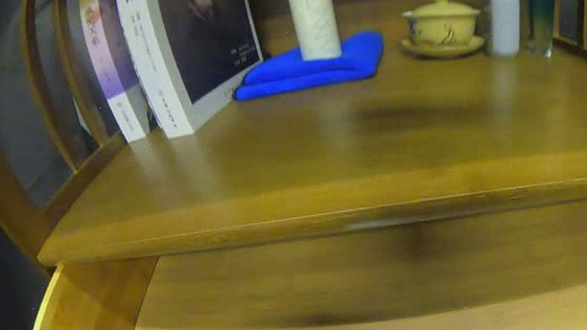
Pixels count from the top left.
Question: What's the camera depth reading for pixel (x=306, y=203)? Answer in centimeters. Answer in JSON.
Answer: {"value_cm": 16.1}

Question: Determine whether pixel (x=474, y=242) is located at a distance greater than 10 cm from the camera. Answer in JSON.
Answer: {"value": true}

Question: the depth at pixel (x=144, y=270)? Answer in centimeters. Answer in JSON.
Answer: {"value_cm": 31.6}

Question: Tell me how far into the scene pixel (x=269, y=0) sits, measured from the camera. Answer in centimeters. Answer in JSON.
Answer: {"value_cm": 41.7}

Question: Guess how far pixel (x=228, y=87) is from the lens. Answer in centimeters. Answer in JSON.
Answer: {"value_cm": 35.5}

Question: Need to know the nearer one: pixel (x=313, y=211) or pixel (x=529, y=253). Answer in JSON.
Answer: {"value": "pixel (x=313, y=211)"}

